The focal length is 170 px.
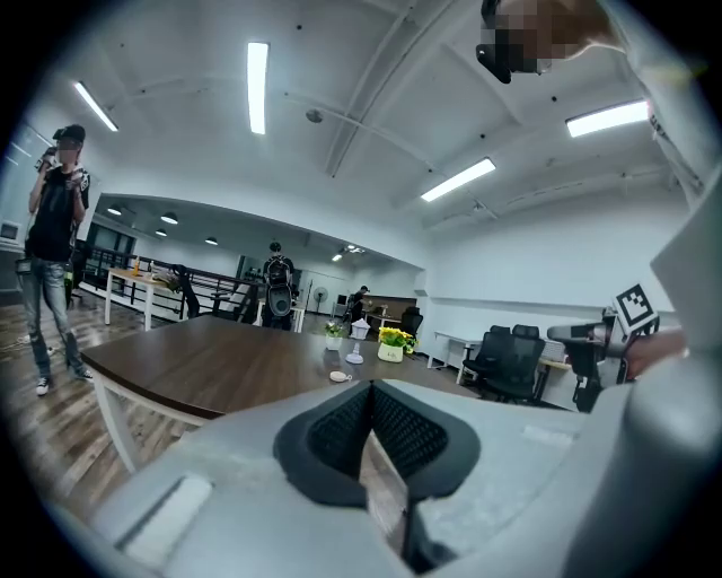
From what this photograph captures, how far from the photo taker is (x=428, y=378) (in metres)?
0.628

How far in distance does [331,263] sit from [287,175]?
2765 mm

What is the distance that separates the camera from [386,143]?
2.022 m

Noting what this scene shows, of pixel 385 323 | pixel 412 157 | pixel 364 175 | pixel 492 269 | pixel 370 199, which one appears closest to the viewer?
pixel 412 157

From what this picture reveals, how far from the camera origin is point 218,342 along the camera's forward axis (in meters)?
0.521

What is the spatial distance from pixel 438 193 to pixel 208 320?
9.425 ft

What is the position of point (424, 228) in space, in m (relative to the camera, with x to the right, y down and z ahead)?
(1.392, -1.504, 3.676)

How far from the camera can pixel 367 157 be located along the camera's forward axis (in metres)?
2.377

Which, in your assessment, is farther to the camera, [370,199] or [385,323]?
[385,323]

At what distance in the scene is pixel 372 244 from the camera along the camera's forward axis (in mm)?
3289

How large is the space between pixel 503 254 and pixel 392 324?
319.5 centimetres

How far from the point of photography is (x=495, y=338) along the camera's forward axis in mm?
2198

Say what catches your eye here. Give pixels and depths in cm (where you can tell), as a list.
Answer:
- tape measure (336, 378): 49.1 cm
- person (52, 250)

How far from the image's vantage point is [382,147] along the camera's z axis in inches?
82.69

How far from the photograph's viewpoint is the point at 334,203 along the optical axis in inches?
117.09

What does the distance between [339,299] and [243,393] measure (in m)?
4.848

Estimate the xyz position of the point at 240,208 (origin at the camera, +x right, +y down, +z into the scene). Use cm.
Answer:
(-210.4, -145.1, 234.1)

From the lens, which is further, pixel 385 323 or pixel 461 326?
pixel 385 323
